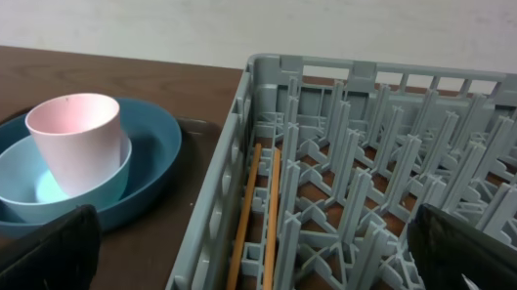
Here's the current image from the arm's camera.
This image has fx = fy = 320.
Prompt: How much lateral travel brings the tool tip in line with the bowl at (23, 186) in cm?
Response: Left 21.1 centimeters

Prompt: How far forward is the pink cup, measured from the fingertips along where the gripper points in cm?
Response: 20.6 centimeters

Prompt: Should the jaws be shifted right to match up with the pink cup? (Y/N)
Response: N

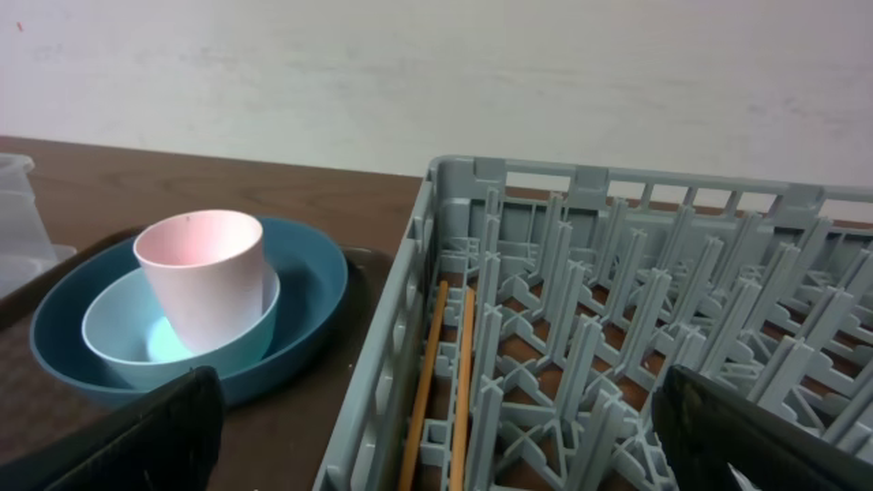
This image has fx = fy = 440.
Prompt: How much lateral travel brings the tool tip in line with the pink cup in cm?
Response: Left 16.8 centimeters

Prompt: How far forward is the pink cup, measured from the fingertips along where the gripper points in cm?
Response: 21.0 centimeters

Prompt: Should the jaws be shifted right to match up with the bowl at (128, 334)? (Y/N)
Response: N

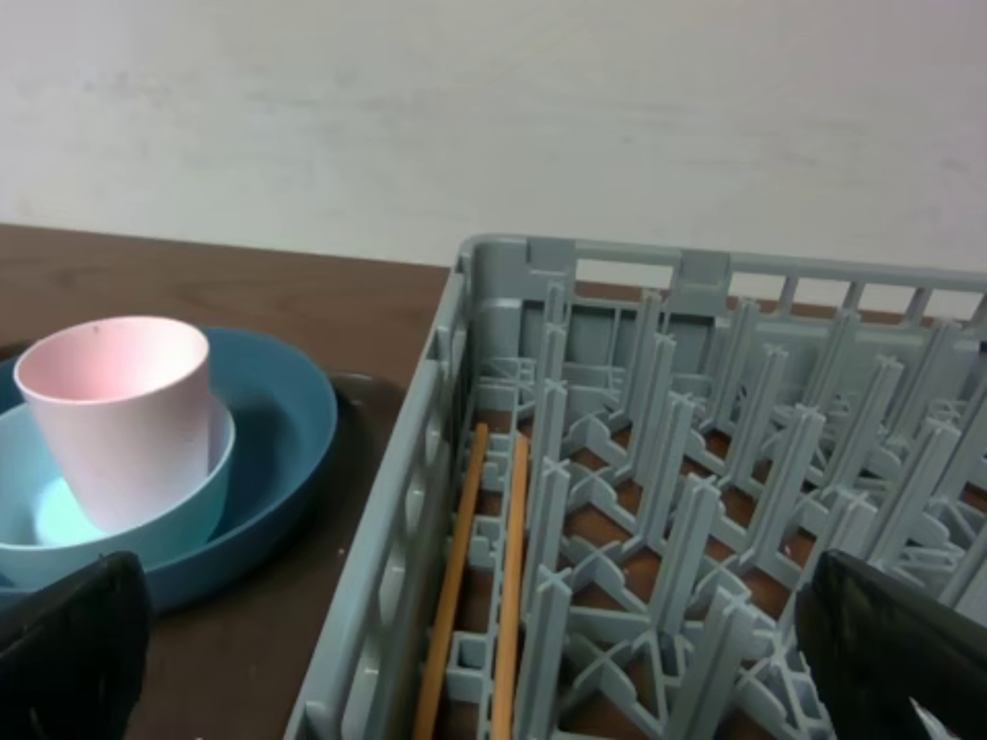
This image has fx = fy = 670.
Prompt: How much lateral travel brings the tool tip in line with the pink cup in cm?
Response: Left 16.8 centimeters

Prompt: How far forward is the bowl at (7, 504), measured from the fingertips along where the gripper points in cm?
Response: 17.7 centimeters

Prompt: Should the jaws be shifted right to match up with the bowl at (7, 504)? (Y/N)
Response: N

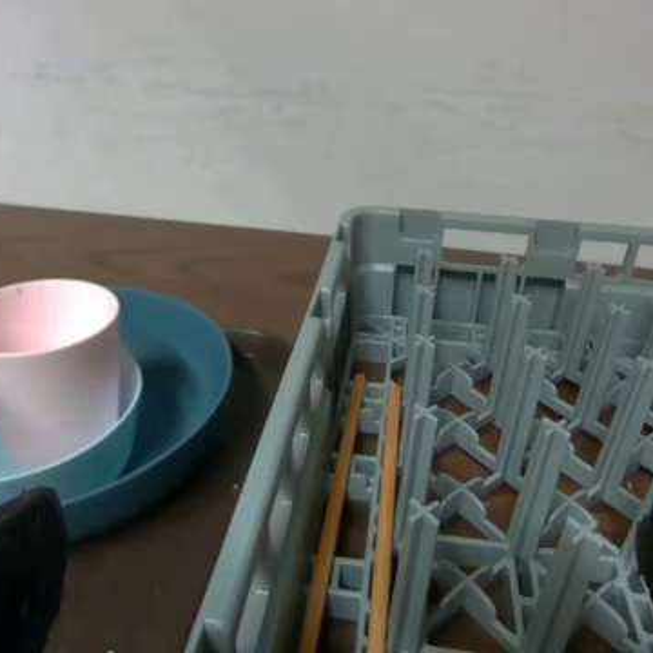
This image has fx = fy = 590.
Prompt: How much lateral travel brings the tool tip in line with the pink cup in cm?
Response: Left 16.8 centimeters

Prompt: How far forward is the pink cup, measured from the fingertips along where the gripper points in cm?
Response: 21.1 centimeters

